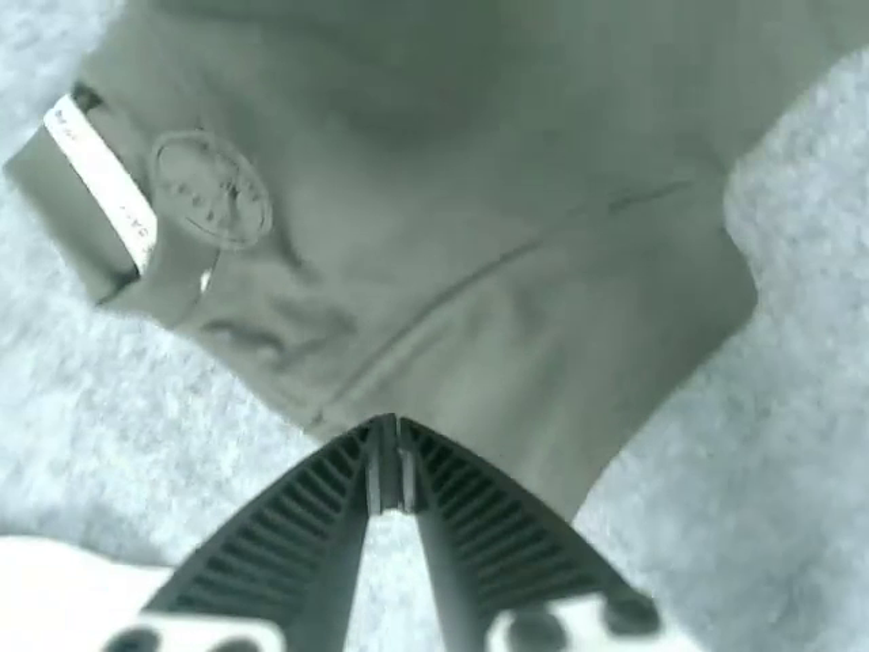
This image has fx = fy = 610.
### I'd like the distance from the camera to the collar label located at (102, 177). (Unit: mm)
175 millimeters.

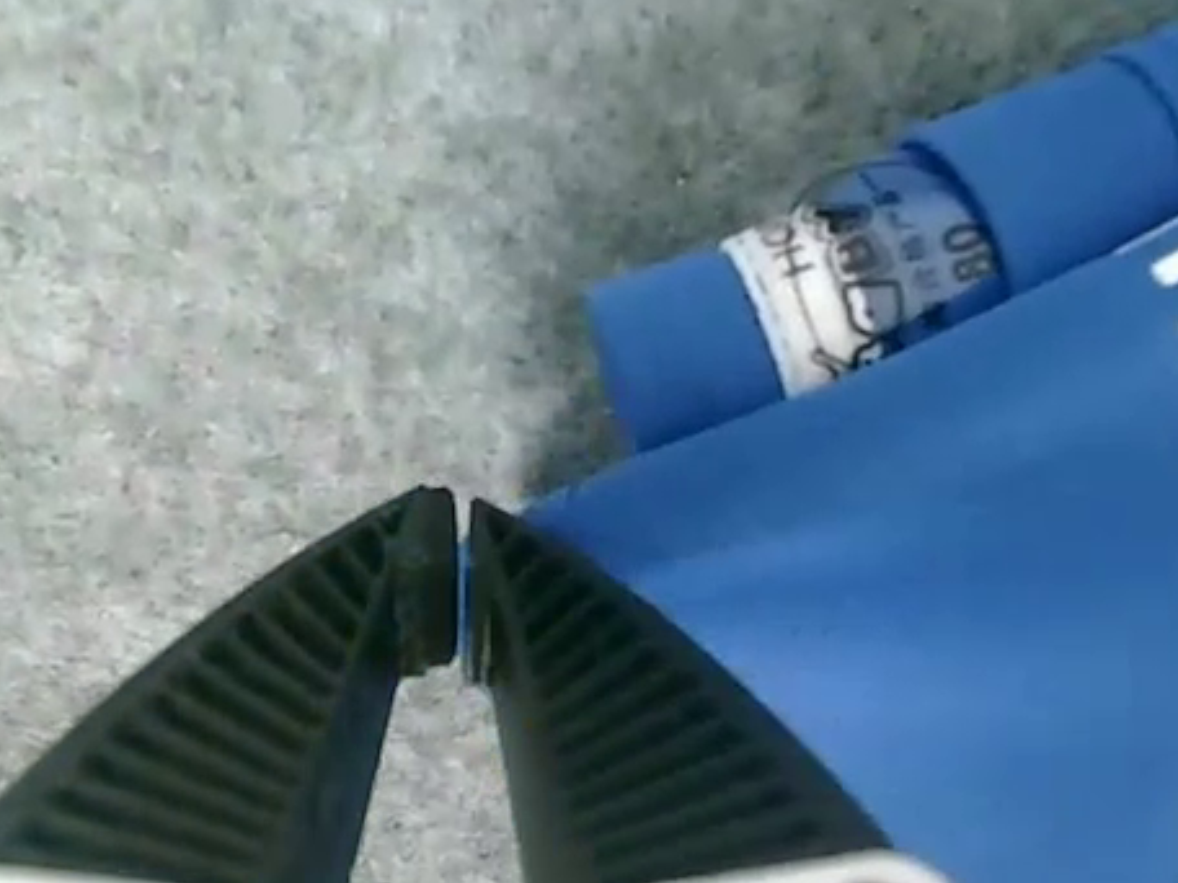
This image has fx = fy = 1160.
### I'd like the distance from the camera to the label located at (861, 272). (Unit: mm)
124 millimeters.

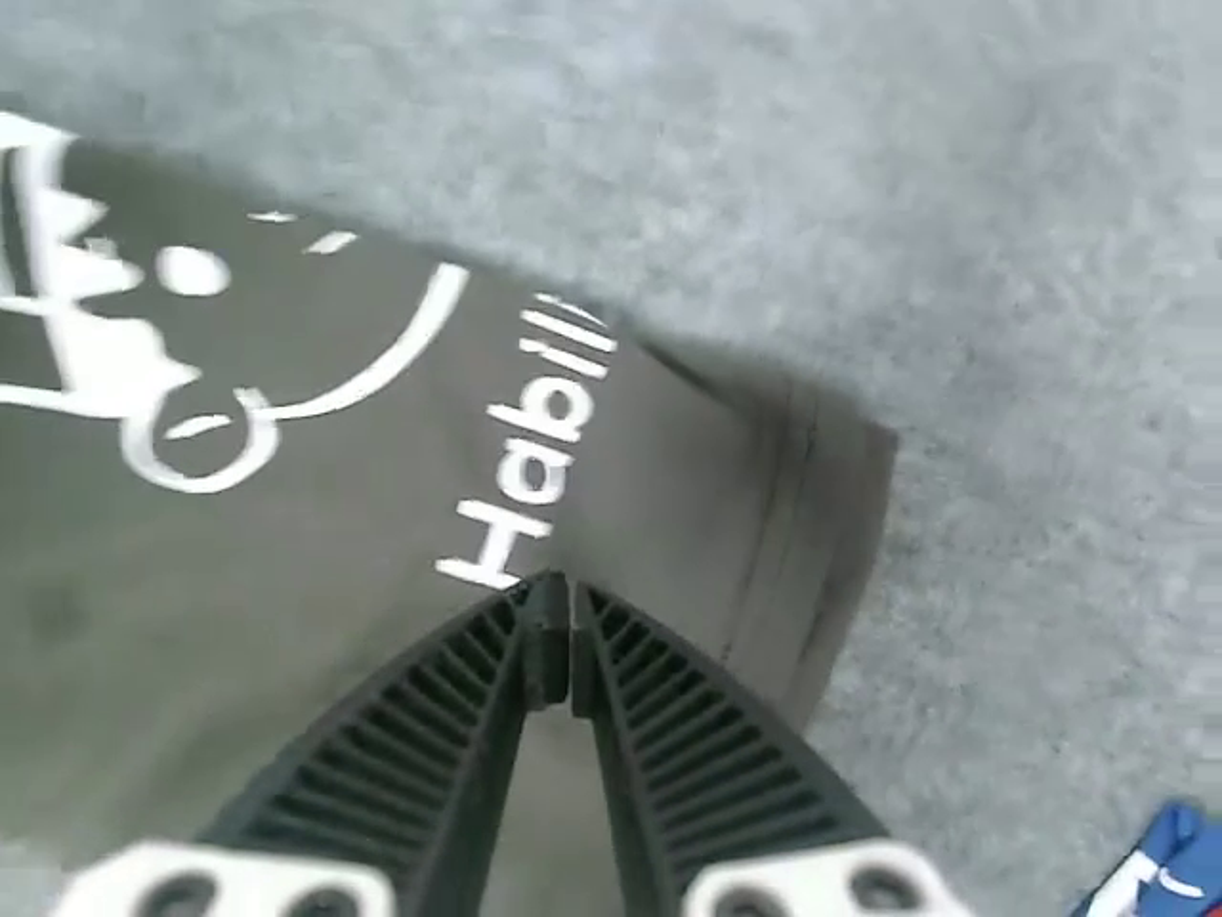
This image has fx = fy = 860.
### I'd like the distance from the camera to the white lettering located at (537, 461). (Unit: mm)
197 millimeters.

